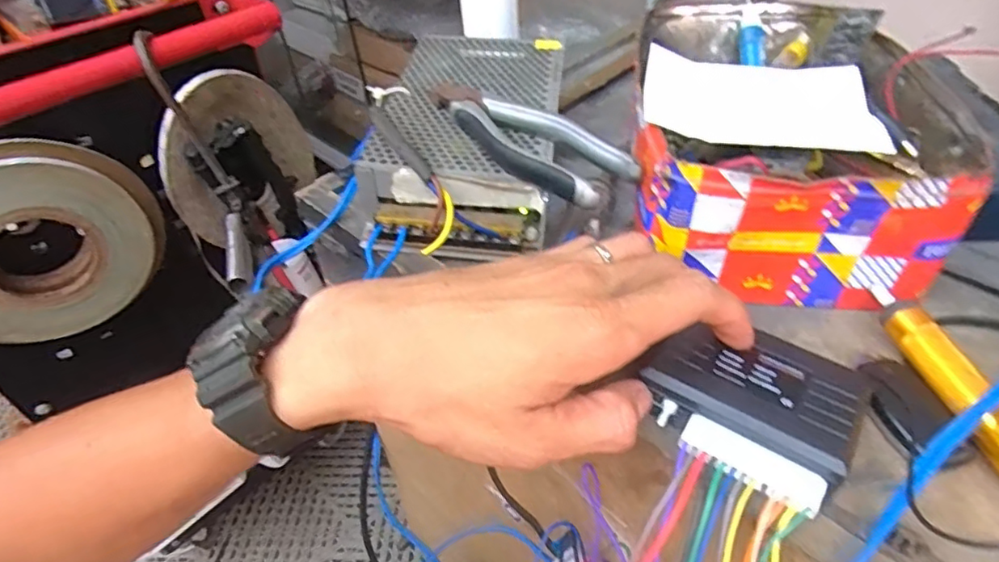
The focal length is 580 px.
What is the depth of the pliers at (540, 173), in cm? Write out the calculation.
Edges: (435, 88), (637, 181)
Physical size parallel to the image plane ≈ 13.1 cm
Apparent size = sqrt((637 - 435)^2 + (181 - 88)^2) = 222 px
Distance = focal length * physical size / apparent size = 580 * 13.1 / 222 = 34.2 cm
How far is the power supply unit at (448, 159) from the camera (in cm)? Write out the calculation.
Edges: (461, 36), (461, 261)
Physical size parallel to the image plane ≈ 15.1 cm
Apparent size = 261 - 36 = 225 px
Distance = focal length * physical size / apparent size = 580 * 15.1 / 225 = 38.9 cm
